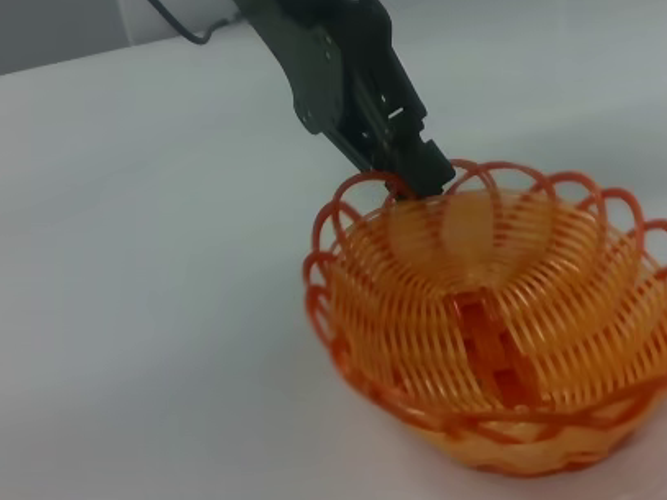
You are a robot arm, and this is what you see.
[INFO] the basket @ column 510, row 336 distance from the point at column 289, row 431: 0.09 meters
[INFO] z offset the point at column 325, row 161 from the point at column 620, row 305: 0.20 meters
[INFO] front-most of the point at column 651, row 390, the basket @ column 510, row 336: The point at column 651, row 390
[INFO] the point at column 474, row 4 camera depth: 0.78 meters
